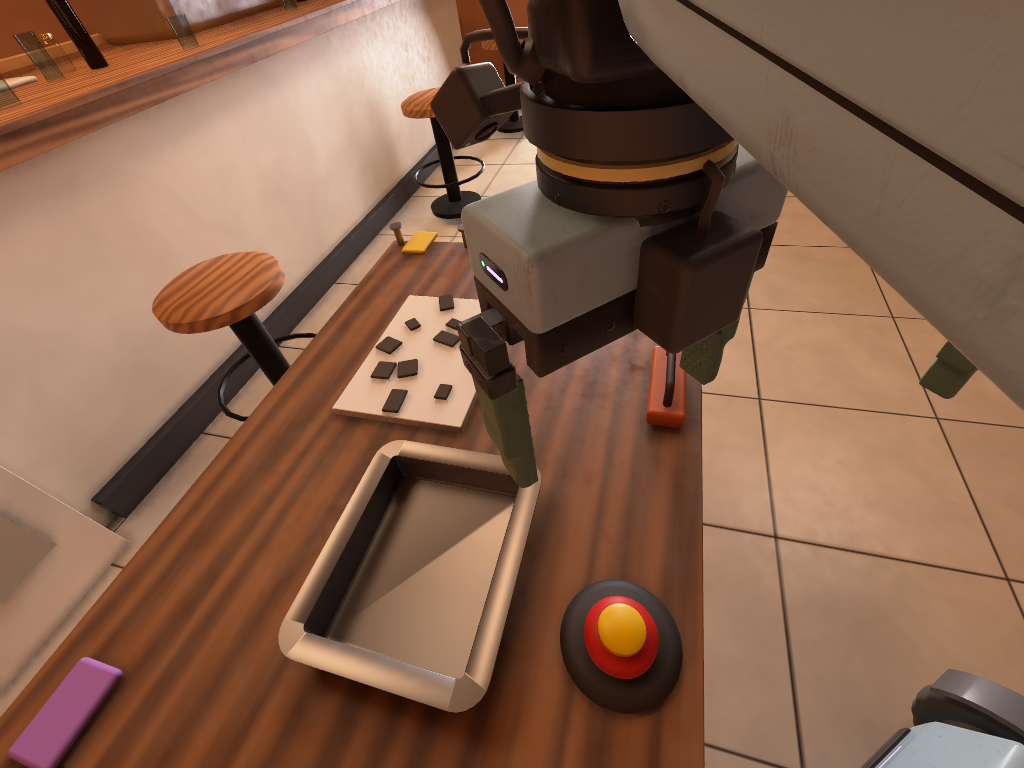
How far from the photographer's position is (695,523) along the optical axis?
530 millimetres

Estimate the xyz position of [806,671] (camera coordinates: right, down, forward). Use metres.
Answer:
(0.723, 0.706, 1.110)

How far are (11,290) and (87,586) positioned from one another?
0.96 metres

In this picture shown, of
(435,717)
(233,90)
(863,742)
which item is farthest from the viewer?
(233,90)

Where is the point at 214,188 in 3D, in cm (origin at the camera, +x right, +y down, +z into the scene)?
(-125.9, -82.7, 191.3)

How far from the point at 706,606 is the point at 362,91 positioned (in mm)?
3180

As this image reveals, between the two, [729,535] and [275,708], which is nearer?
[275,708]

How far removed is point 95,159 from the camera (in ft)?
4.93

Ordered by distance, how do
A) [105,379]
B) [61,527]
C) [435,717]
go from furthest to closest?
[105,379]
[61,527]
[435,717]

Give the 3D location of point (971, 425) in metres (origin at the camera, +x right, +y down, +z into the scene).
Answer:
(1.534, 0.139, 1.510)

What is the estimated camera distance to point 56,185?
1412 mm

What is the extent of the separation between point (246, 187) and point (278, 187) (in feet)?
0.64

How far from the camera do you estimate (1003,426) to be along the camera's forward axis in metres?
1.49

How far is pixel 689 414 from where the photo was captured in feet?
2.09

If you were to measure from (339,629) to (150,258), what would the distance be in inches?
72.31

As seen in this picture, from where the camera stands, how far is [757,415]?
64.62 inches

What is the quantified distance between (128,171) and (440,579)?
6.344ft

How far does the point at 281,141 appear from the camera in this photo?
7.279 ft

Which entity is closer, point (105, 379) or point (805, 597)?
point (805, 597)

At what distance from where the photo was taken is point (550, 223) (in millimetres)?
138

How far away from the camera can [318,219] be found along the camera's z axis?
252.0cm

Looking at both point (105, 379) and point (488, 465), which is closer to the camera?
point (488, 465)

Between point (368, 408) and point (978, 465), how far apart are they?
6.028 ft
